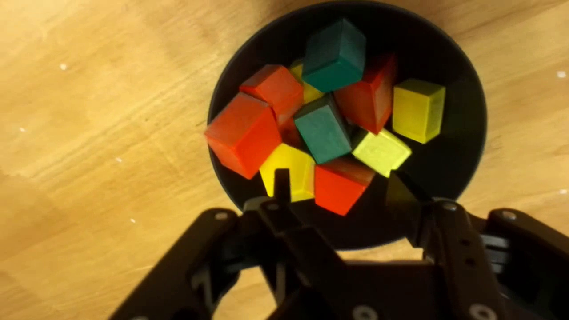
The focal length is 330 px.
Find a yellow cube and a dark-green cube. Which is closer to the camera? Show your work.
Yellow cube: pixel (418, 111), depth ≈ 21.5 cm
Dark-green cube: pixel (334, 55), depth ≈ 18.7 cm
Depths: 18.7 < 21.5
Closer: dark-green cube
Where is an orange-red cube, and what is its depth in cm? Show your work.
Position in the image: (340, 189)
Endpoints: (321, 207), (351, 160)
Size in the image = √((351 − 321)² + (207 − 160)²) = 56 px
Actual size ≈ 4.3 cm
Depth = focal length × actual size ÷ size in the image = 330 × 4.3 ÷ 56 = 25.3 cm
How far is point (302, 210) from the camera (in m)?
0.273
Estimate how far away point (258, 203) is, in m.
0.131
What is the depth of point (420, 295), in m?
0.084
